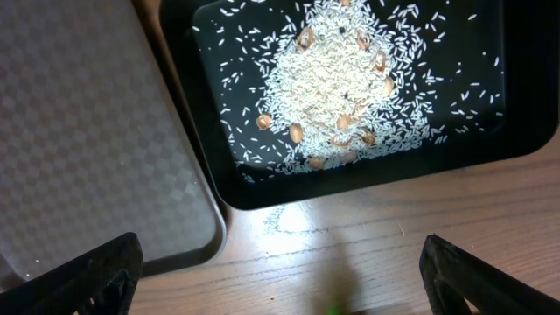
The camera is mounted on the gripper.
The shallow black rectangular tray at (523,24) sits on which side of the fingers, left or right?
right
Seen from my wrist camera, is the shallow black rectangular tray at (523,24) above or below my line, and how far, in cm? Roughly is fine. Write numbers in words.
up seven centimetres
Along the tool's pointing axis, how far past the tip is the shallow black rectangular tray at (523,24), in cm? Roughly is fine. Write numbers in words.
sixteen centimetres
